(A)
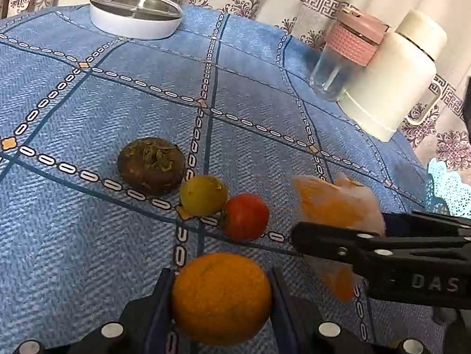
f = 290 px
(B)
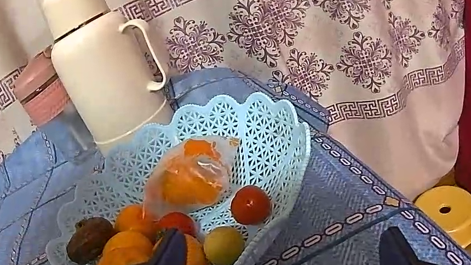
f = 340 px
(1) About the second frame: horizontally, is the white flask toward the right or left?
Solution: Left
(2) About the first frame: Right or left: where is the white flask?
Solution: Right
